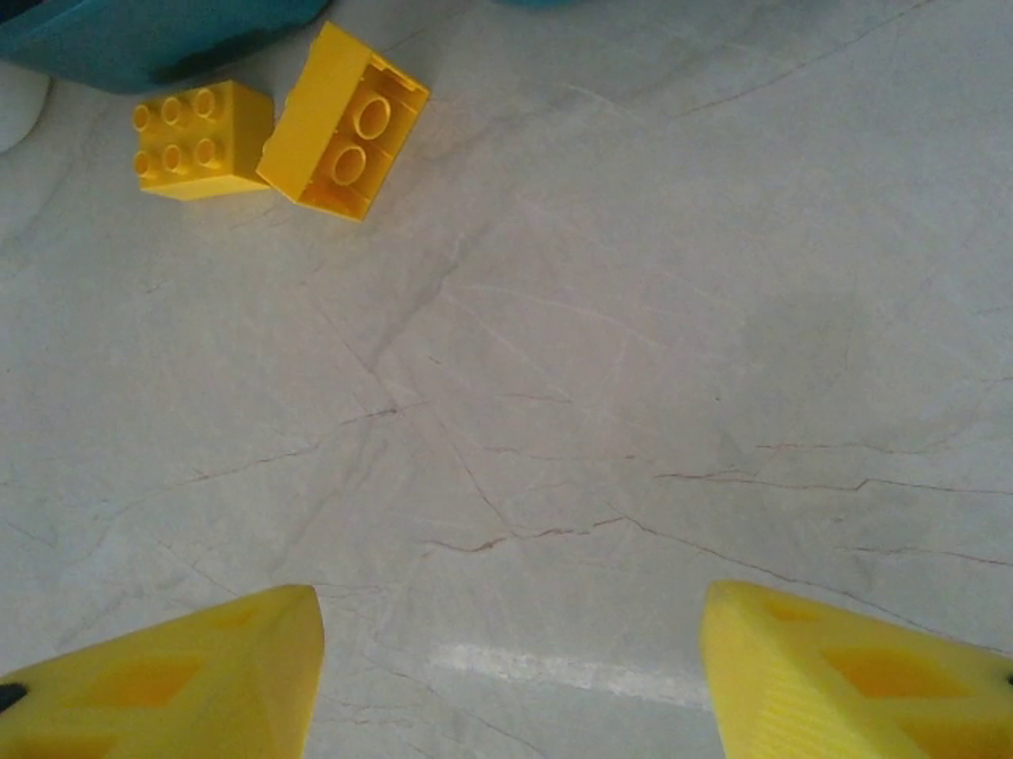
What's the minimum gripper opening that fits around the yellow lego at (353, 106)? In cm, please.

3.5

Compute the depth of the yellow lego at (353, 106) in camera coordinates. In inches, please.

7.0

